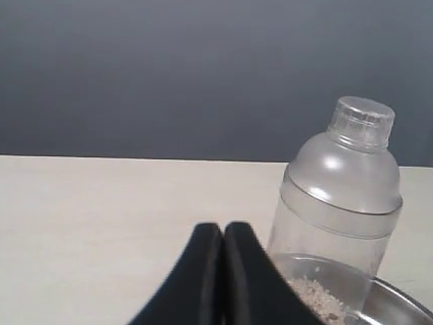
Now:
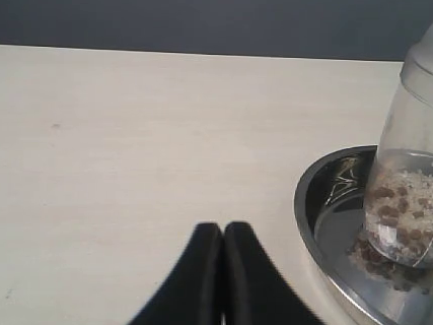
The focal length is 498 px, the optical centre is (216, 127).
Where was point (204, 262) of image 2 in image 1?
on the gripper
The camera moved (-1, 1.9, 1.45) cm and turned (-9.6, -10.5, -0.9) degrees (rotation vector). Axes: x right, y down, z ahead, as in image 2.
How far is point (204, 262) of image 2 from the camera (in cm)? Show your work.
Match in image 1: it moves with the camera, so can't triangulate
Depth ≈ 9.4 cm
